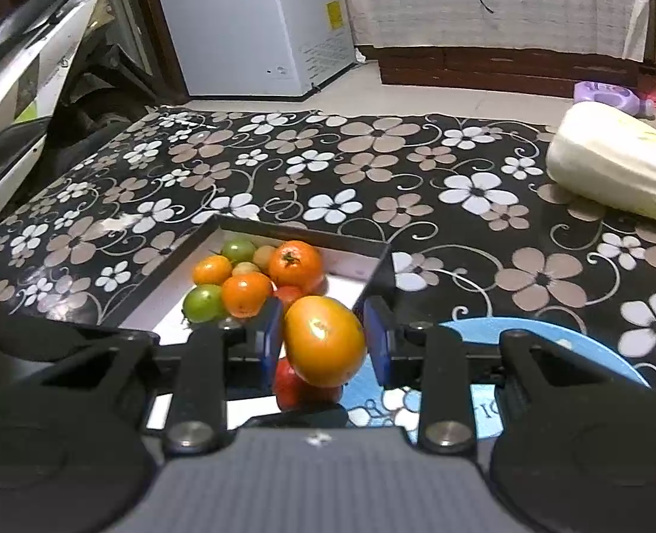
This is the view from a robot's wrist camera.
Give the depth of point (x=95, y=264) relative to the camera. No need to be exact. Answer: roughly 17 inches
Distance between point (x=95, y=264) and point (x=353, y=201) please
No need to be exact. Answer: roughly 11 inches
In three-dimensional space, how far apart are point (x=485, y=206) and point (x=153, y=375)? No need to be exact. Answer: roughly 14 inches
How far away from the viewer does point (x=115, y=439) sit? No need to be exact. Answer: roughly 2 inches
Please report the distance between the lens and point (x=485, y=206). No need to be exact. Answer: roughly 15 inches
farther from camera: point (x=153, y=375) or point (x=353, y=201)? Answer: point (x=353, y=201)
